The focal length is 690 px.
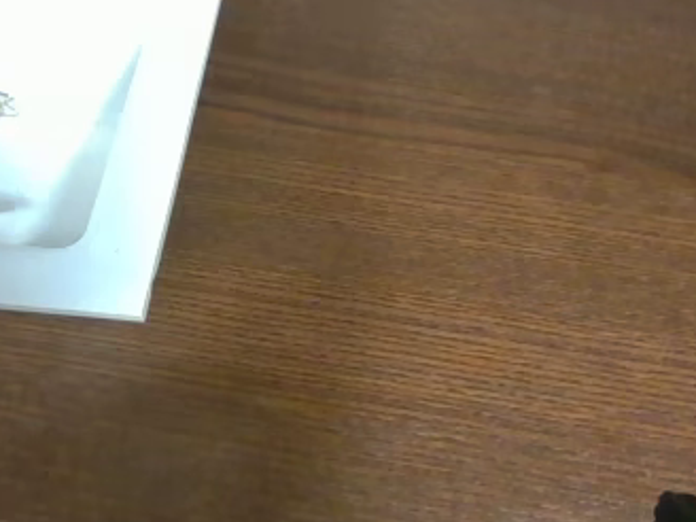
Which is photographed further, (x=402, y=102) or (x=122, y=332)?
(x=402, y=102)

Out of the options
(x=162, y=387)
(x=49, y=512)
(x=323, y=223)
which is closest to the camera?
(x=49, y=512)

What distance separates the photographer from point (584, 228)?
0.797ft

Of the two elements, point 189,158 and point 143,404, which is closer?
point 143,404

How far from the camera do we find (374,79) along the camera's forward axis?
0.889 ft

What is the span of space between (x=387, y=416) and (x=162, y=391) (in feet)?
0.22

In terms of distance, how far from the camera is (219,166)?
24.3cm

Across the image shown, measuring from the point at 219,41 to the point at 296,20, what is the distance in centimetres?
3.3

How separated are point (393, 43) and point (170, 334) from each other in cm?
15.2

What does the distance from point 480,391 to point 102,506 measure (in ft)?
0.37

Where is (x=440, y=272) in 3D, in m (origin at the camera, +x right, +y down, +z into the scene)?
(0.030, 0.004, 0.228)

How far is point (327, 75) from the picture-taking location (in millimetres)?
270

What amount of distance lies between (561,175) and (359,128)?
0.247 ft

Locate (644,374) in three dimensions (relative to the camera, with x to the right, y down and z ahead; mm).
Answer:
(91, 35, 216)

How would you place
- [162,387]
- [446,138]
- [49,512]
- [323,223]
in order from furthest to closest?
[446,138], [323,223], [162,387], [49,512]

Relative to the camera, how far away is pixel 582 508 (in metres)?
0.19

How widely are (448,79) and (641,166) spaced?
7.9 cm

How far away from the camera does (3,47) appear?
228mm

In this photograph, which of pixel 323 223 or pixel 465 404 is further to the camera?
pixel 323 223

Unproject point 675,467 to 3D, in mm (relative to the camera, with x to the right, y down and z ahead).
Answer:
(94, 60, 201)

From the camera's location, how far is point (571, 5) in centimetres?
30.5

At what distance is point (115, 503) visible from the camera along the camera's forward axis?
0.18 m

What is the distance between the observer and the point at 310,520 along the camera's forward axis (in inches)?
7.25
